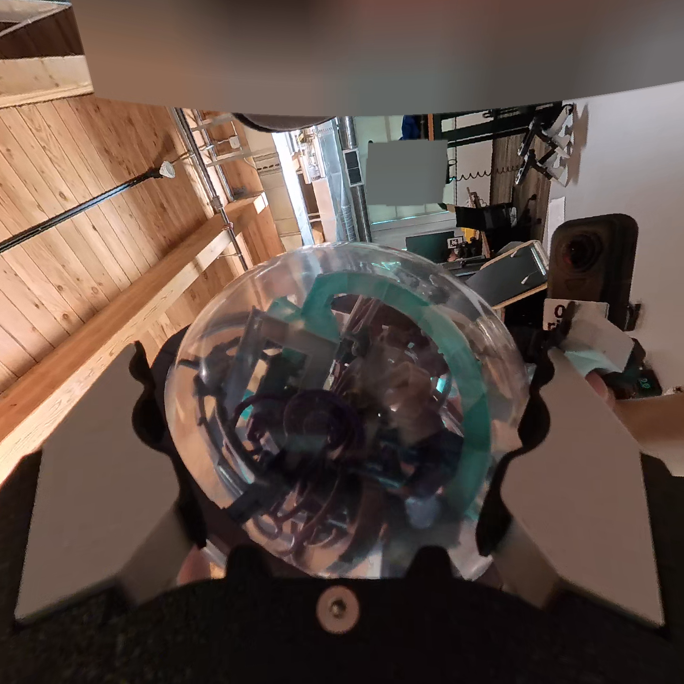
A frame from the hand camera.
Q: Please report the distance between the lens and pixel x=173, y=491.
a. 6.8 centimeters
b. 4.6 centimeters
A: a.
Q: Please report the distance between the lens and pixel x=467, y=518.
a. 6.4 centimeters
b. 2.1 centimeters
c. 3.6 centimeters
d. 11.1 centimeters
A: d.
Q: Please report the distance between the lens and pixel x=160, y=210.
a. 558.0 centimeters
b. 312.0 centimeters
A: b.
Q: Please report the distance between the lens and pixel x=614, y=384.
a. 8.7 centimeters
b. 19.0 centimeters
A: b.
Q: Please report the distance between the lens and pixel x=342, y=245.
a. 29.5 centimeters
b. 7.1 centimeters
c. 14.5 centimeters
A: c.
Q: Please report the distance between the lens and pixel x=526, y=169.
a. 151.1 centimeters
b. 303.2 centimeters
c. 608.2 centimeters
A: a.
